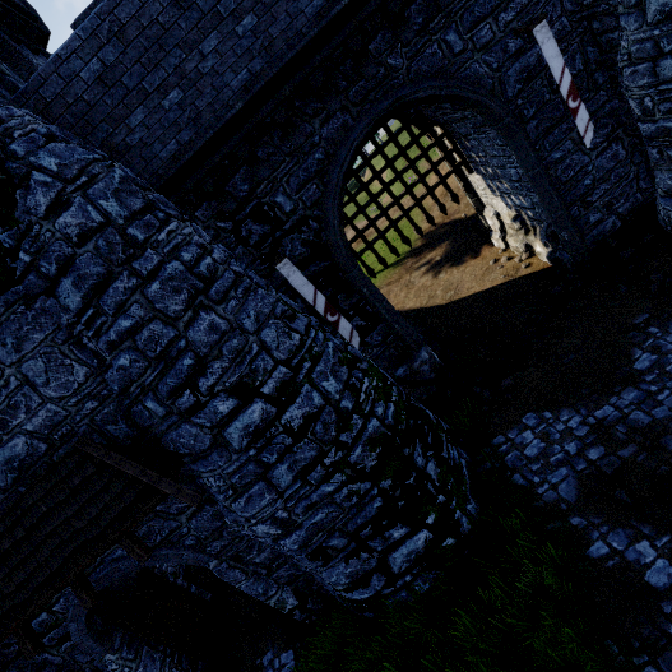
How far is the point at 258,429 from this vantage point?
643cm

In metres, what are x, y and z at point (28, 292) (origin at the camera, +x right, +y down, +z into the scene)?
(-4.23, -0.60, 5.55)

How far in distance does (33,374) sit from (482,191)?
1290cm

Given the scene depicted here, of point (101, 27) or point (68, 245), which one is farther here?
point (101, 27)

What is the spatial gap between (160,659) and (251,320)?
27.3 feet

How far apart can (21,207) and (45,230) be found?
389mm

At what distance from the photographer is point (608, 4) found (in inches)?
317

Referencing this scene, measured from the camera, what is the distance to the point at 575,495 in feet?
24.6

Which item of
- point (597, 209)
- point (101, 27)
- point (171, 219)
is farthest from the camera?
point (597, 209)

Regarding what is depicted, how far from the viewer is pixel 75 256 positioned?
5459 millimetres

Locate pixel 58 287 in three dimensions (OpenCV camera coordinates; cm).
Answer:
(-383, -67, 554)

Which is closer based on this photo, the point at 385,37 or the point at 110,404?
the point at 110,404

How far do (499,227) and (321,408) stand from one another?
34.0 ft

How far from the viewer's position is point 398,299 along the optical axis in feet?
56.1

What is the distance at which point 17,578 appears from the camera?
6.57 m

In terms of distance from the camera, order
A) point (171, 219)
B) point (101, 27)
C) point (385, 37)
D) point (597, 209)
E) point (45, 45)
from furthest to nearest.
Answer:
1. point (45, 45)
2. point (597, 209)
3. point (385, 37)
4. point (101, 27)
5. point (171, 219)

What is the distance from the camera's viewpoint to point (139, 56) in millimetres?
6919

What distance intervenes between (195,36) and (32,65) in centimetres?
542

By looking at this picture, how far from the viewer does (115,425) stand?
6.64 meters

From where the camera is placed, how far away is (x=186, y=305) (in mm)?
5956

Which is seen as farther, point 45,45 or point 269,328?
point 45,45

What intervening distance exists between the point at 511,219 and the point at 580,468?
7.78 meters

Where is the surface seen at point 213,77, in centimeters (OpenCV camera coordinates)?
(-226, -478, 727)
